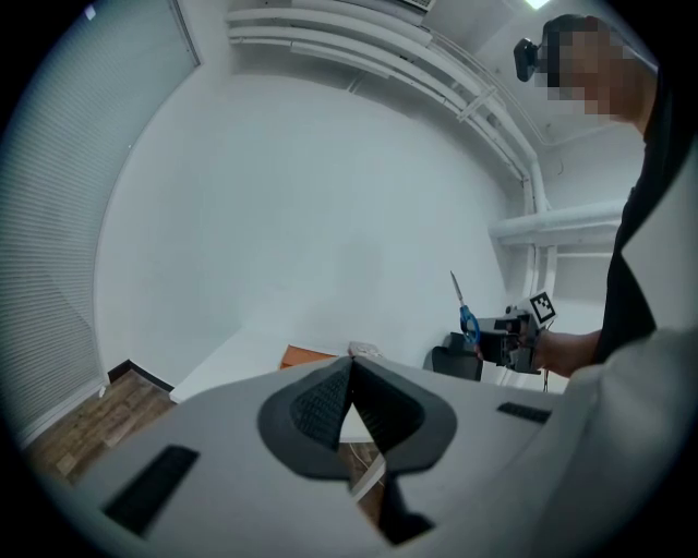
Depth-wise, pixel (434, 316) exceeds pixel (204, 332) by 34cm.
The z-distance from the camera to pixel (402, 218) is 100cm.
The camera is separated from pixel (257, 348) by 69cm.
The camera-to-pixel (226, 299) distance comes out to 79cm.
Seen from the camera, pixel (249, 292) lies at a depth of 82cm.
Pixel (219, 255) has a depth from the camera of 77cm.
